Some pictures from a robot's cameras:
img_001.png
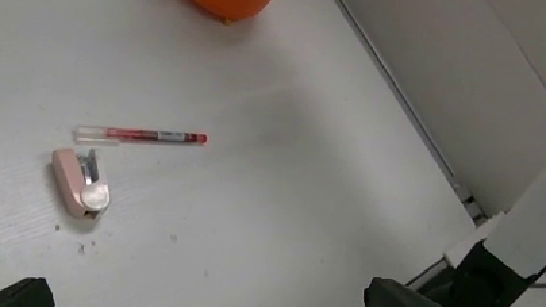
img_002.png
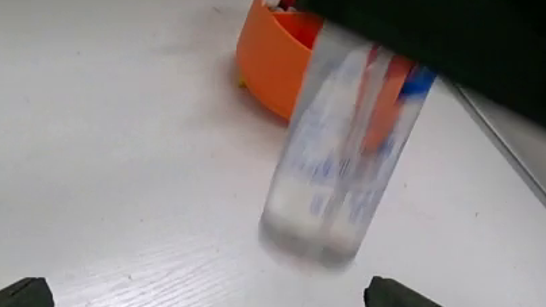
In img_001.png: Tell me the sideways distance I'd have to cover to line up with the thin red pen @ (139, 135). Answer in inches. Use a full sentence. Measured sideways from the fingers, the position of the thin red pen @ (139, 135) is 3.2in to the left.
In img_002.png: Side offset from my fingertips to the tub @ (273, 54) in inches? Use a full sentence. The side offset from the fingertips to the tub @ (273, 54) works out to 1.8in to the right.
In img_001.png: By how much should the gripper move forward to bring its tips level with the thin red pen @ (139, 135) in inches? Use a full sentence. Along the gripper's pointing direction, the thin red pen @ (139, 135) lies ahead of the fingertips by 12.6in.
